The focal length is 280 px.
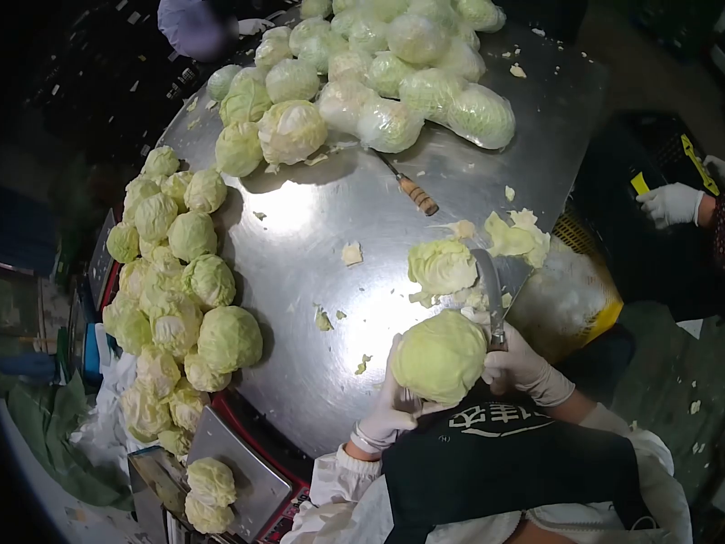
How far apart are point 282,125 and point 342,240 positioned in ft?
0.90

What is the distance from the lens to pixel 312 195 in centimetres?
57.5

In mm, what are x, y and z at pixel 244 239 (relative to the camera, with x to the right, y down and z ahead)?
(-280, -76, 614)

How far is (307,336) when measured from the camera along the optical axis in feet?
1.70

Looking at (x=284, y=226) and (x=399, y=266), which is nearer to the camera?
(x=399, y=266)

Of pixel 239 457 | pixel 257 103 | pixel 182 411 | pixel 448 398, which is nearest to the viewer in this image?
pixel 448 398

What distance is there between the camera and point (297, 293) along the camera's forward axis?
0.54 metres

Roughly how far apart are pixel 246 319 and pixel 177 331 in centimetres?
15.2

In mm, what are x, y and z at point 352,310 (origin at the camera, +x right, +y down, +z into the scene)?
(-18, 69, 496)

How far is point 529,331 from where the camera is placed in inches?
30.66

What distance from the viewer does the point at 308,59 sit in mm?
603

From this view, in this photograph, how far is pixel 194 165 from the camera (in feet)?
2.64

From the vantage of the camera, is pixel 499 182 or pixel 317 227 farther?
pixel 317 227

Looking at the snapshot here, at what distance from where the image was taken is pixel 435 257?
45.4 centimetres

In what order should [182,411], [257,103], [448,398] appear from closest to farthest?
1. [448,398]
2. [182,411]
3. [257,103]

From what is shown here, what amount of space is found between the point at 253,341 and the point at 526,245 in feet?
1.69

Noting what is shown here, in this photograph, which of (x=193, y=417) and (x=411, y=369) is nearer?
(x=411, y=369)

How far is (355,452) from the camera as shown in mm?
325

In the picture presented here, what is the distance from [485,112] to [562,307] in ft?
2.17

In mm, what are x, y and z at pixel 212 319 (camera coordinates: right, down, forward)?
(-290, 86, 471)

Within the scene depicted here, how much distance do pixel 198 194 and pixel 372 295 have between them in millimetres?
492

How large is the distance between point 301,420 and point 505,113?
2.321ft

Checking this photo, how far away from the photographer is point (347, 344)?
489mm
